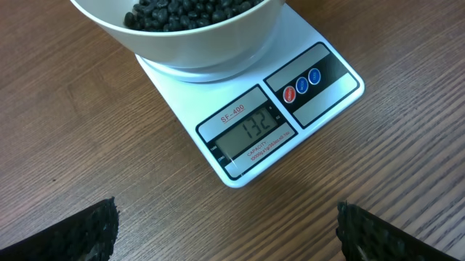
If you want to line up with the display at pixel (259, 123), is it a left or a right move? Return JSON.
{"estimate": "right"}
If we only count the gripper's forward direction, how far is the bowl at pixel (202, 47) from the fingertips? (in centimeters) Round it. Return JSON.
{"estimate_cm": 8}
Does the TCP fall short of the display at pixel (259, 123) after 7 centimeters along its heading? Return JSON.
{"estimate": true}
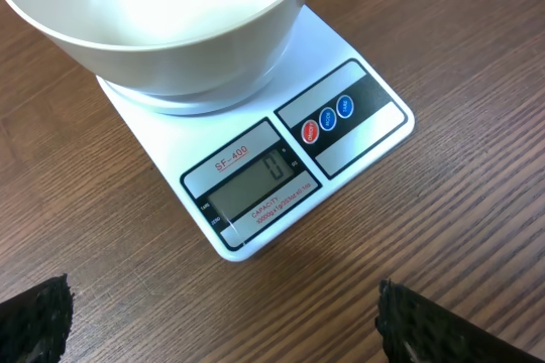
If you want to line up with the white scale at pixel (254, 159), is it a left or a right move? Return JSON.
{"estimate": "right"}
If we only count the gripper's forward direction, how far is the white scale at pixel (254, 159) from the fingertips? (in centimeters) Round it. Return JSON.
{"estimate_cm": 12}
Does the TCP fall short of the white bowl at pixel (214, 49) after 17 centimeters along its heading? Return JSON.
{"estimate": false}
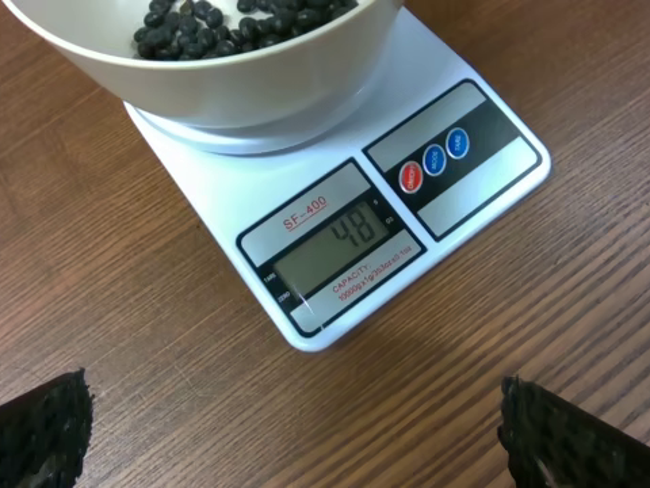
If you want to line up with the white bowl at pixel (243, 90), is it a left or a right move? Return JSON.
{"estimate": "left"}
If we only count the gripper's forward direction, how far is the scale at pixel (336, 214) from the fingertips? (in centimeters) Round it. Return JSON.
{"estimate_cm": 12}
Does the TCP fall short of the white bowl at pixel (243, 90) after 20 centimeters along its heading? Return JSON.
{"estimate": false}
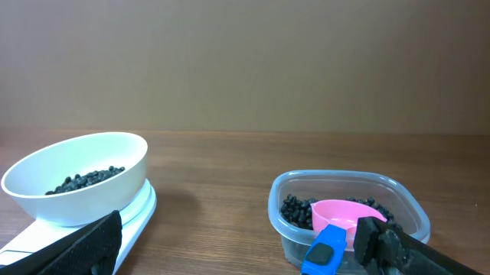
If you want to line up with the bowl at pixel (87, 153), is it a left or a right move? Return JSON.
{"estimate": "left"}
If we only count the gripper's forward direction, how far is the scale at pixel (31, 241) from the fingertips? (in centimeters) Round it. Return JSON.
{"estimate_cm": 15}
Does the TCP fall short of the bowl at pixel (87, 153) after 40 centimeters along its heading? Return JSON.
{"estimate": false}
